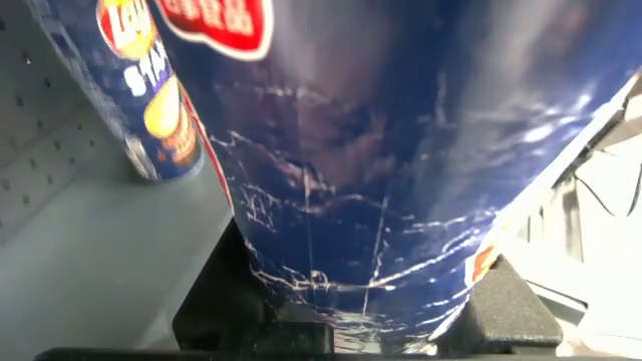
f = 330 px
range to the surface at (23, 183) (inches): 11.0
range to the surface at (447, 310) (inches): 2.7
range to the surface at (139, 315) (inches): 9.9
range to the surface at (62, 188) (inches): 12.3
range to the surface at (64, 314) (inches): 9.8
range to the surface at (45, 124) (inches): 11.1
